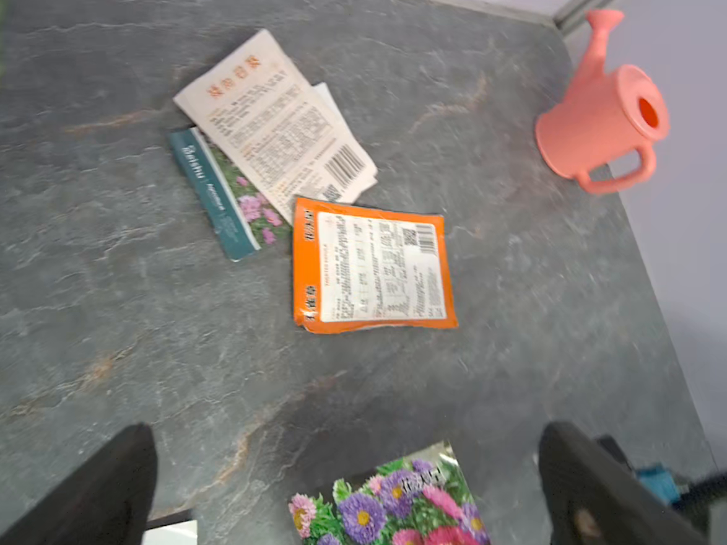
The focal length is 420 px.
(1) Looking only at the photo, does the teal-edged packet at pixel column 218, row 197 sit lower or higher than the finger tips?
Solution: higher
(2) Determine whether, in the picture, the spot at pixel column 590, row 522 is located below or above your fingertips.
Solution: below
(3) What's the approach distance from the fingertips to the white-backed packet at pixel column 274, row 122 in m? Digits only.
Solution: 0.323
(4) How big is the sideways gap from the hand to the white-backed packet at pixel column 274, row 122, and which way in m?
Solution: 0.060 left
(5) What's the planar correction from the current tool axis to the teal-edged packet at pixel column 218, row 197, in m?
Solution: 0.100 left, then 0.060 down
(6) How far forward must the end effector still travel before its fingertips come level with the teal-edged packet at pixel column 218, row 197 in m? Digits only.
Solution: 0.256
